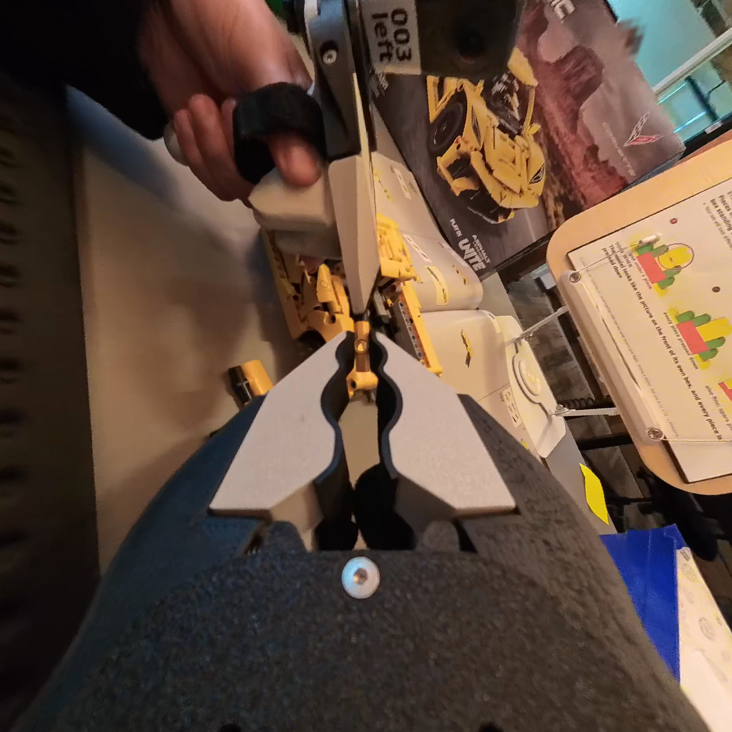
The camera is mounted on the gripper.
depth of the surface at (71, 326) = 5.6 in
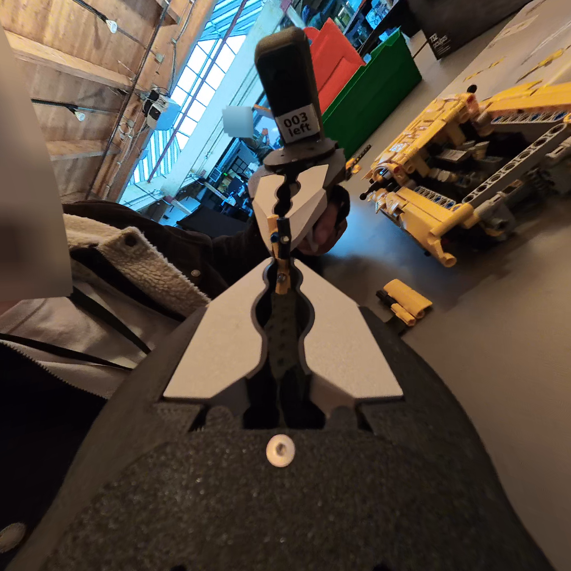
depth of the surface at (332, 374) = 2.7 in
